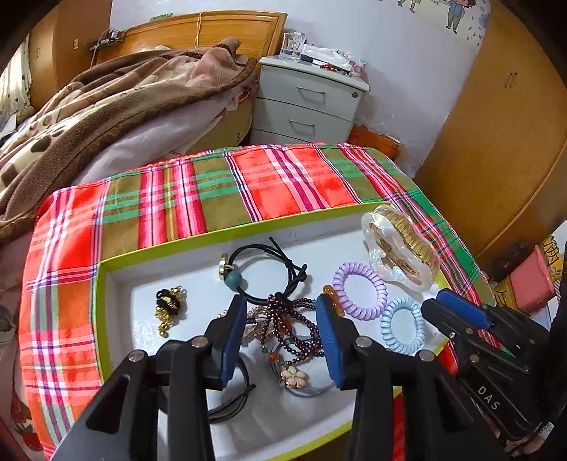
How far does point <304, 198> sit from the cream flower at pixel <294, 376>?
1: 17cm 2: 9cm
1: 17cm
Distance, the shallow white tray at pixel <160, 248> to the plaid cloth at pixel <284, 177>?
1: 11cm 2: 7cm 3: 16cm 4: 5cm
3: 16cm
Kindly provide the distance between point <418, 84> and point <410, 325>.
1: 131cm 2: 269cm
1: 131cm
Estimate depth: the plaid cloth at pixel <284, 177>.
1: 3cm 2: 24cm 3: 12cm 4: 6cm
2: 24cm
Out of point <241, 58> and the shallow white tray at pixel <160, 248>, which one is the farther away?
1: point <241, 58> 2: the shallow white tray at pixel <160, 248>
1: point <241, 58>
